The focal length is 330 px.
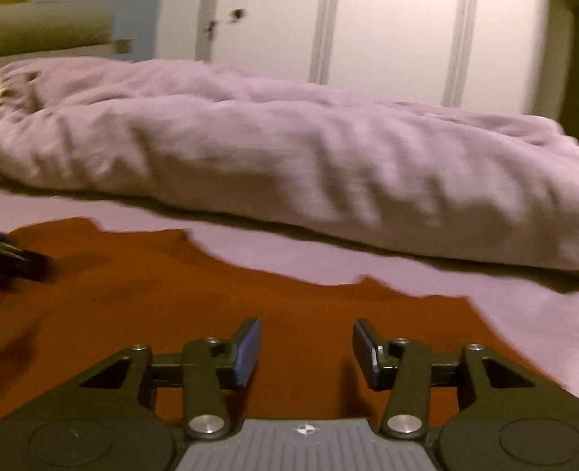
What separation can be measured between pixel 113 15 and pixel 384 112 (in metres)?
1.709

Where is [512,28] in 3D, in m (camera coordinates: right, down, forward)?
(1.207, -1.167, 1.282)

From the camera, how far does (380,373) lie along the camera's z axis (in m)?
0.090

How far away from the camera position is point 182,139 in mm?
351

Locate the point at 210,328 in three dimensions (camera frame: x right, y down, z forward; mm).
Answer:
(-51, 60, 208)

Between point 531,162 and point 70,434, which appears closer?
point 70,434

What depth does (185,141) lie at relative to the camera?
1.148 ft

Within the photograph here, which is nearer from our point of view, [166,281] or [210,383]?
[210,383]

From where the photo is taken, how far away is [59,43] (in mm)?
1056

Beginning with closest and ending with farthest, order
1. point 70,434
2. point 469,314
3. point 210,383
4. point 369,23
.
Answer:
point 70,434
point 210,383
point 469,314
point 369,23

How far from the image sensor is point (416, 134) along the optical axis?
1.100ft

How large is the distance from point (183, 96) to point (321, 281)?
12.06 inches

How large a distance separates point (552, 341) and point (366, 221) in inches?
8.33

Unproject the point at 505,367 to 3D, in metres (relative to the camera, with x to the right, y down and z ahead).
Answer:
(0.058, 0.035, 0.071)

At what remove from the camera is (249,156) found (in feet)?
1.094

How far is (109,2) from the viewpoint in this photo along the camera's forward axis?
1.242 m

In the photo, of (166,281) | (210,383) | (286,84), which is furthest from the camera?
(286,84)

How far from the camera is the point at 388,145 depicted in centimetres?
32.5

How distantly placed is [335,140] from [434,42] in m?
1.705

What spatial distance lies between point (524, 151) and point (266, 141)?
27.7 cm

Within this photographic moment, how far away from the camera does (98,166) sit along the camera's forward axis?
1.260ft

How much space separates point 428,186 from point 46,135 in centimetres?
52.6
